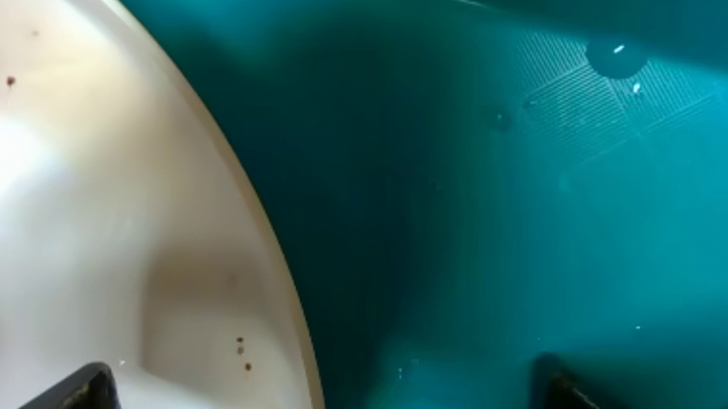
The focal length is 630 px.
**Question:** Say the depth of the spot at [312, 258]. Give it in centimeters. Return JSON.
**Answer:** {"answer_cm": 10.5}

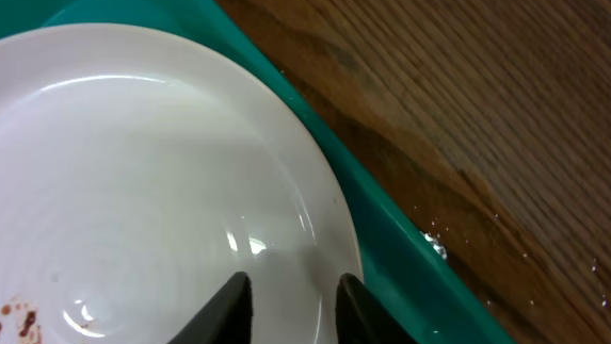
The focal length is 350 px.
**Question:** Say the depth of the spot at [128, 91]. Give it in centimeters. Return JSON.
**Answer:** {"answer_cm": 12.8}

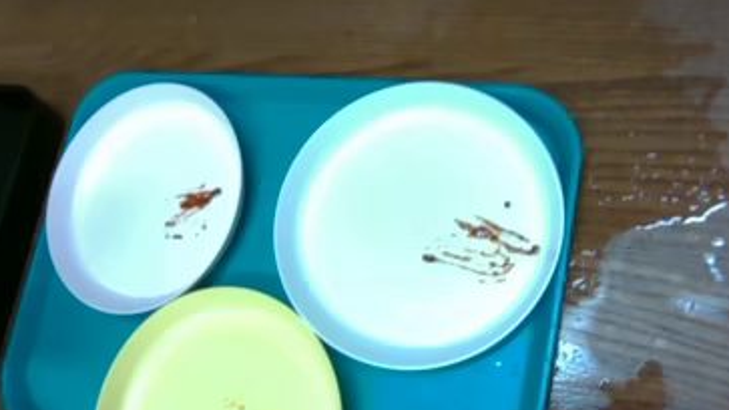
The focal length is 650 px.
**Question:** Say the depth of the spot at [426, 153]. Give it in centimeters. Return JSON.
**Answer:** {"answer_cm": 44.3}

